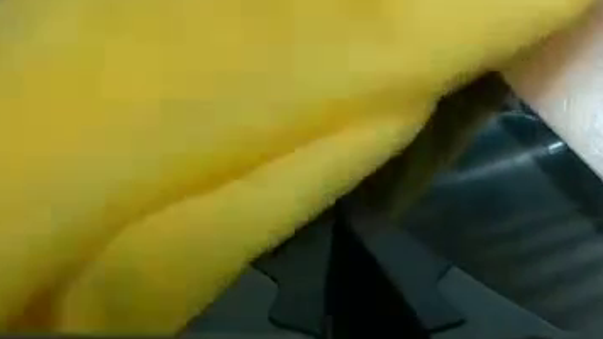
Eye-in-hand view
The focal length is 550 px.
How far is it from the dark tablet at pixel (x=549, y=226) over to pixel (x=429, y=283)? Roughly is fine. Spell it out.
fifty-five millimetres
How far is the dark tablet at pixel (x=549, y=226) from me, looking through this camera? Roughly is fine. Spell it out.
one hundred fourteen millimetres
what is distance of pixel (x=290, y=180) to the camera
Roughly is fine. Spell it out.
eighty-nine millimetres
